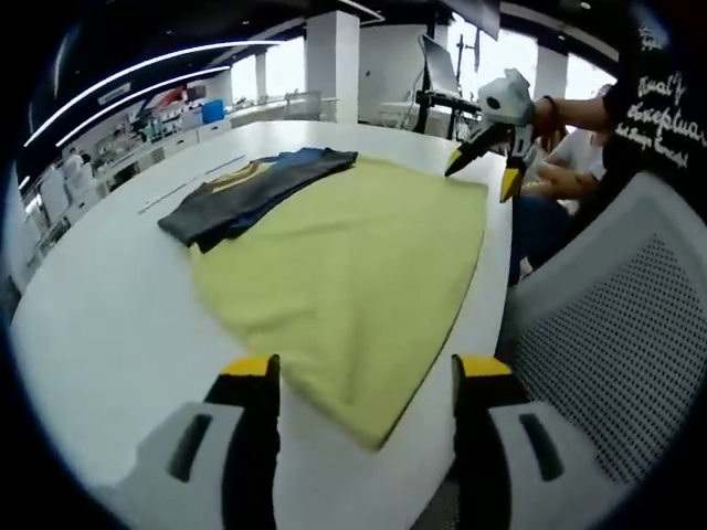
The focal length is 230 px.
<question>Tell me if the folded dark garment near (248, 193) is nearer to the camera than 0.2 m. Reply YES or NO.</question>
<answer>NO.</answer>
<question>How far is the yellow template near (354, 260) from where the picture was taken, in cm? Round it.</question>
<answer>20 cm.</answer>
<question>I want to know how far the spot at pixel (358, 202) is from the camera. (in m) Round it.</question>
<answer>0.28 m.</answer>
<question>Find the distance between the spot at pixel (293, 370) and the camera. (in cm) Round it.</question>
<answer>13 cm.</answer>
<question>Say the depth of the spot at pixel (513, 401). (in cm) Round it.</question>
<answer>6 cm.</answer>
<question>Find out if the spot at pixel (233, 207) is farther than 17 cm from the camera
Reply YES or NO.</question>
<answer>YES.</answer>
